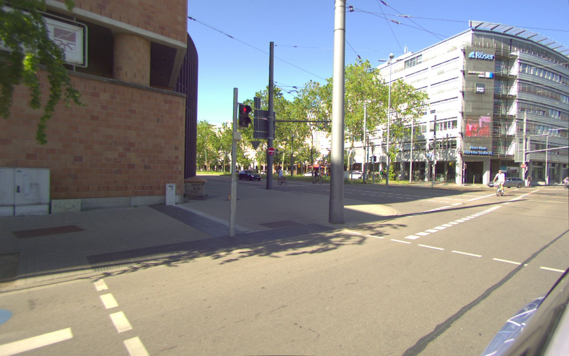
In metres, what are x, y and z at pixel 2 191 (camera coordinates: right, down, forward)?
(-8.04, 0.47, 8.51)

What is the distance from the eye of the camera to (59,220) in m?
8.16

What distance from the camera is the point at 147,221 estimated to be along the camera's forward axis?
841 centimetres

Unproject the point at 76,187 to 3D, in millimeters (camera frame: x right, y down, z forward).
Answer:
(-6963, 423, 10032)

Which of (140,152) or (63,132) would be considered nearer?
(63,132)

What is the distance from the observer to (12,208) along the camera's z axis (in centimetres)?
869

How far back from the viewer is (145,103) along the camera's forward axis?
451 inches

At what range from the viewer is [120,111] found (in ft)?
35.7

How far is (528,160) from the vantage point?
4665 centimetres

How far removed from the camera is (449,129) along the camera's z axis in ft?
167

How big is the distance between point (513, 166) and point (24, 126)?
6581 centimetres

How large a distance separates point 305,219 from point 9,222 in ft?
26.5

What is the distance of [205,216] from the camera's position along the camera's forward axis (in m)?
9.53

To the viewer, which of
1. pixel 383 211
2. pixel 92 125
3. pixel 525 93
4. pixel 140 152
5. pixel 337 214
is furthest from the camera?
pixel 525 93

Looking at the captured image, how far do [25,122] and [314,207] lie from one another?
1035 centimetres

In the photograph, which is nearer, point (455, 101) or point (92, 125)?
point (92, 125)

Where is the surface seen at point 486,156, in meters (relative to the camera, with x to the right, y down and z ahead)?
(34.54, -2.94, 49.36)

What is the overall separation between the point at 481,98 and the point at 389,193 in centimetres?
3797

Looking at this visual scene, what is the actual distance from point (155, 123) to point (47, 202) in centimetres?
440

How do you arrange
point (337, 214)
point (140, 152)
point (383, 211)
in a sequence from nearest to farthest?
point (337, 214) → point (140, 152) → point (383, 211)

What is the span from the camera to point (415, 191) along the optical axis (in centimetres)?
2345

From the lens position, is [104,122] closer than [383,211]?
Yes

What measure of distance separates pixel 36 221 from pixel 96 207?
98.8 inches
